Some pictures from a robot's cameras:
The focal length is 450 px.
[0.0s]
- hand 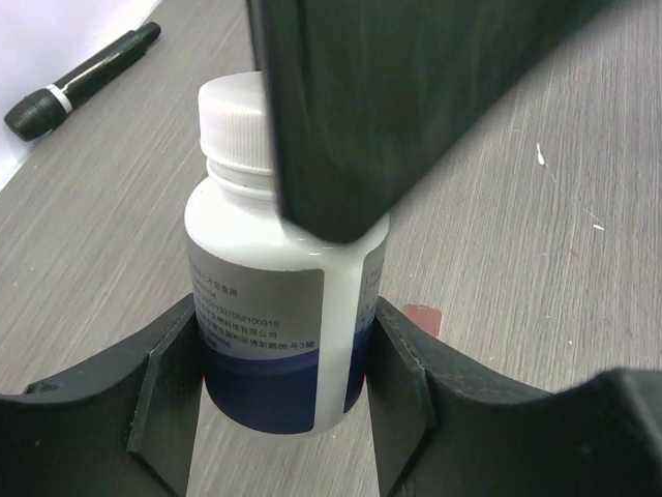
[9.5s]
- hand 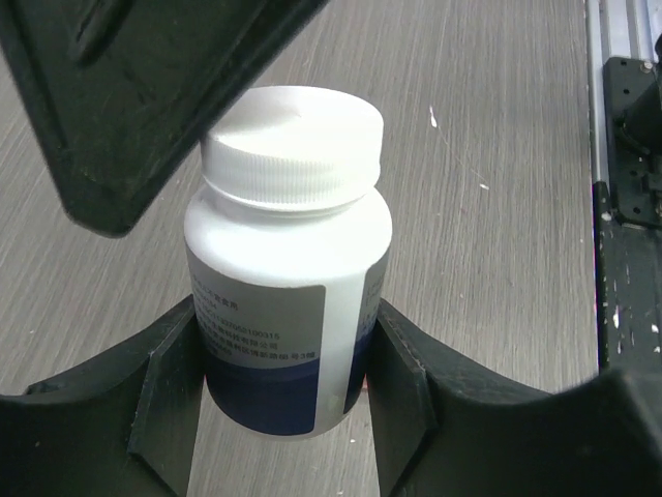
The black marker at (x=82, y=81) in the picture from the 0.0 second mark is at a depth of 535 millimeters.
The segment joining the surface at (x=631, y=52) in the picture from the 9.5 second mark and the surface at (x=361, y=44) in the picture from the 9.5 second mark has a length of 293 millimeters.
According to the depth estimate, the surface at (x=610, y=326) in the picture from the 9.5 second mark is 373 millimeters from the camera.
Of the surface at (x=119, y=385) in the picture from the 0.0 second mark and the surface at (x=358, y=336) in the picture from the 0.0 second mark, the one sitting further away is the surface at (x=358, y=336) in the picture from the 0.0 second mark.
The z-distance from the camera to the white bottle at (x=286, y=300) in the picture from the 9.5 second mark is 93 millimeters.
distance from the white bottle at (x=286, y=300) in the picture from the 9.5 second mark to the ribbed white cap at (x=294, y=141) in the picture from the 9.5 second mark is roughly 32 millimeters
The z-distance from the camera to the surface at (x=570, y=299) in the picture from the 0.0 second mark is 368 millimeters.
